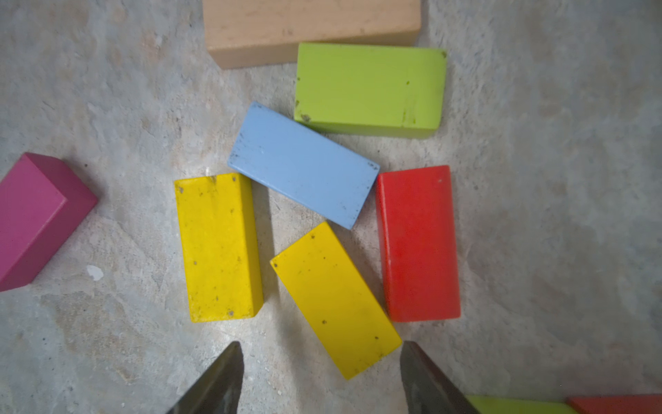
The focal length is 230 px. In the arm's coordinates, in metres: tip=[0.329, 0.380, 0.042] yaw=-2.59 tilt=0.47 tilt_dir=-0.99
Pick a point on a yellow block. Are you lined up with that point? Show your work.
Yellow block: pixel (318, 273)
Spot straight below the gripper: (323, 342)
Error right in the image ≈ -0.002 m
Error up in the image ≈ 0.027 m
Image right, in the arm's axes = (cos(yaw), sin(yaw)) = (cos(-2.59), sin(-2.59)) = (-0.852, -0.524)
Image up, in the arm's axes = (-sin(yaw), cos(yaw)) = (0.524, -0.852)
Move = error right × image right + error up × image up = -0.002 × (-0.852, -0.524) + 0.027 × (0.524, -0.852) = (0.016, -0.022) m
Target = tip + move = (0.329, 0.380) + (0.016, -0.022) = (0.345, 0.358) m
Length of the move = √(0.016² + (-0.022)²) = 0.027 m
Lined up (within 0.02 m)? 0.027 ≥ 0.02, so no
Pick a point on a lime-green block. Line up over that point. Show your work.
Lime-green block: pixel (366, 89)
Spot straight below the gripper: (323, 342)
Error right in the image ≈ 0.017 m
Error up in the image ≈ 0.101 m
Image right, in the arm's axes = (cos(yaw), sin(yaw)) = (cos(-2.59), sin(-2.59)) = (-0.852, -0.524)
Image up, in the arm's axes = (-sin(yaw), cos(yaw)) = (0.524, -0.852)
Move = error right × image right + error up × image up = 0.017 × (-0.852, -0.524) + 0.101 × (0.524, -0.852) = (0.038, -0.095) m
Target = tip + move = (0.329, 0.380) + (0.038, -0.095) = (0.367, 0.285) m
Length of the move = √(0.038² + (-0.095)²) = 0.102 m
Lined up before the move (within 0.02 m)? 0.102 ≥ 0.02, so no
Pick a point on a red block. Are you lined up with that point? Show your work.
Red block: pixel (414, 193)
Spot straight below the gripper: (323, 342)
Error right in the image ≈ 0.038 m
Error up in the image ≈ 0.060 m
Image right, in the arm's axes = (cos(yaw), sin(yaw)) = (cos(-2.59), sin(-2.59)) = (-0.852, -0.524)
Image up, in the arm's axes = (-sin(yaw), cos(yaw)) = (0.524, -0.852)
Move = error right × image right + error up × image up = 0.038 × (-0.852, -0.524) + 0.060 × (0.524, -0.852) = (-0.001, -0.071) m
Target = tip + move = (0.329, 0.380) + (-0.001, -0.071) = (0.328, 0.309) m
Length of the move = √((-0.001)² + (-0.071)²) = 0.071 m
Lined up (within 0.02 m)? 0.071 ≥ 0.02, so no
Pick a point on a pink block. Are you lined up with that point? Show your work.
Pink block: pixel (47, 200)
Spot straight below the gripper: (323, 342)
Error right in the image ≈ -0.127 m
Error up in the image ≈ 0.057 m
Image right, in the arm's axes = (cos(yaw), sin(yaw)) = (cos(-2.59), sin(-2.59)) = (-0.852, -0.524)
Image up, in the arm's axes = (-sin(yaw), cos(yaw)) = (0.524, -0.852)
Move = error right × image right + error up × image up = -0.127 × (-0.852, -0.524) + 0.057 × (0.524, -0.852) = (0.138, 0.018) m
Target = tip + move = (0.329, 0.380) + (0.138, 0.018) = (0.467, 0.398) m
Length of the move = √(0.138² + 0.018²) = 0.139 m
Lined up (within 0.02 m)? 0.139 ≥ 0.02, so no
